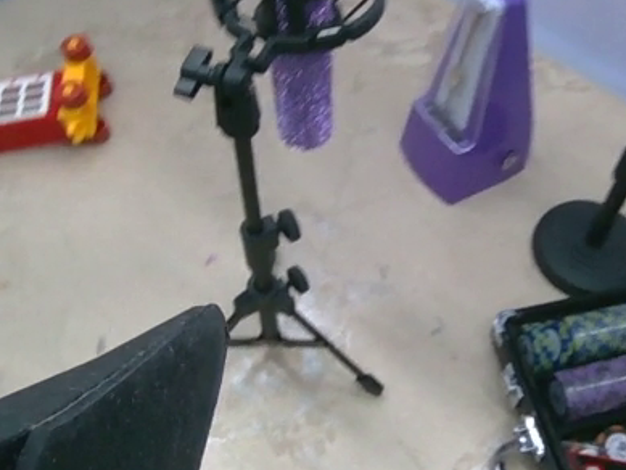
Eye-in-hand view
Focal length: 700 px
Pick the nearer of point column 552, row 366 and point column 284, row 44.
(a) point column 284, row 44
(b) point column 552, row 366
a
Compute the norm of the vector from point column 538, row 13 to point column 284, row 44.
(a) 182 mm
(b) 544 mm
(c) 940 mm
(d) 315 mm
b
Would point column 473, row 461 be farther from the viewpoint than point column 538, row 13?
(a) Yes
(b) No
b
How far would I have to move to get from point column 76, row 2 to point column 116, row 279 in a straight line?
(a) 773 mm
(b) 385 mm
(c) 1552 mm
b
